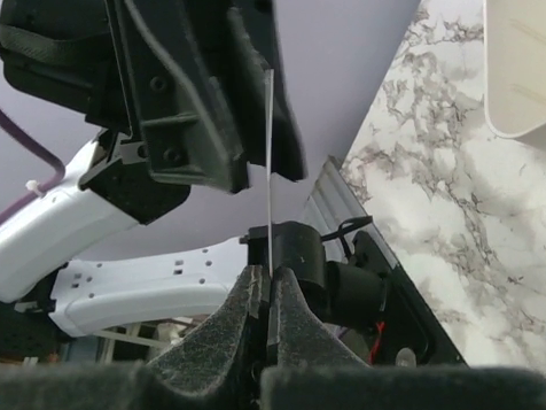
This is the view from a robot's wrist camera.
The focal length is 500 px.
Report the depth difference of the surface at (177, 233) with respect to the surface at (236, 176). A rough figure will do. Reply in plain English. 61 cm farther.
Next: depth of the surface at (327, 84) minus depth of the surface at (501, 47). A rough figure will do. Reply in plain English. 35 cm more distance.
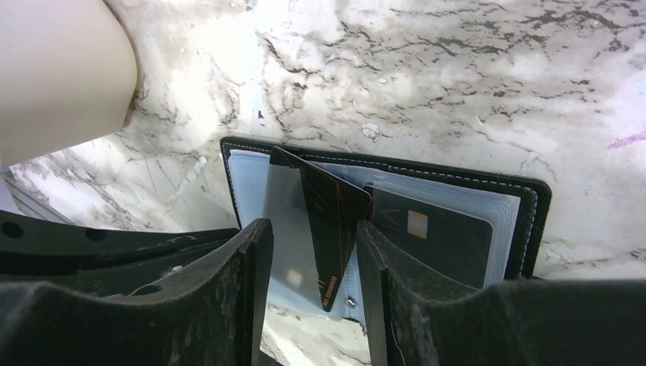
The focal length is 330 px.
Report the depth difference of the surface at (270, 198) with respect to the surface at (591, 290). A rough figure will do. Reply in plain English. 15 cm farther.
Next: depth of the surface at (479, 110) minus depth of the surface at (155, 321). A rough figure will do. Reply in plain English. 6 cm more distance.
